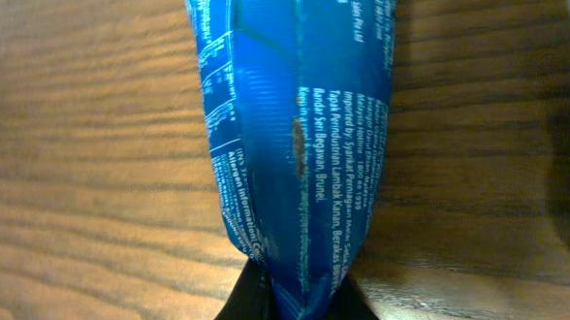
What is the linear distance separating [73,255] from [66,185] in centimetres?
3.2

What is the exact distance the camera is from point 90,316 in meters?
0.14

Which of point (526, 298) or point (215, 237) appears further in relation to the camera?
point (215, 237)

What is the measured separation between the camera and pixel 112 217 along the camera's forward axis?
13.4 cm

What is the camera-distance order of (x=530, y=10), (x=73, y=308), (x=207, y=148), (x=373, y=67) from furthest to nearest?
(x=73, y=308) → (x=207, y=148) → (x=530, y=10) → (x=373, y=67)

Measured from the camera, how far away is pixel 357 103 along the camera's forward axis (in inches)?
2.40

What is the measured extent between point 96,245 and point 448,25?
0.523ft

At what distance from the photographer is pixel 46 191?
5.76 inches

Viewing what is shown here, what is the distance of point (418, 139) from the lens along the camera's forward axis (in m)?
0.10

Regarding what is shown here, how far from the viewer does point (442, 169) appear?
0.309ft

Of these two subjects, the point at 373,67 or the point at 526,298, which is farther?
the point at 526,298

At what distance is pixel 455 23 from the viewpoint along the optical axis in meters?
0.09

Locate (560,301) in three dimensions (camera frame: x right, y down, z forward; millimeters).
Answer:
(76, 39, 87)

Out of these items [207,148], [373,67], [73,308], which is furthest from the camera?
[73,308]

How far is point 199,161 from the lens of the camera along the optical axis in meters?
0.12

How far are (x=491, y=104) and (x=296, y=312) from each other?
7.8 centimetres

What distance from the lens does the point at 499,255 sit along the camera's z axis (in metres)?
0.09

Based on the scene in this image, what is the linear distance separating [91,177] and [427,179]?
135 millimetres

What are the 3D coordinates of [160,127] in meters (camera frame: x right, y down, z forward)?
(-0.050, -0.013, 0.125)

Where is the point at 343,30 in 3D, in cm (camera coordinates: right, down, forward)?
(1.1, -2.4, 5.9)

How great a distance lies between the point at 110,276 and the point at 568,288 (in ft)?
0.53

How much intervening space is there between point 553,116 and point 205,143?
0.11 metres

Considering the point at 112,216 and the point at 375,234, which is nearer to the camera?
the point at 375,234
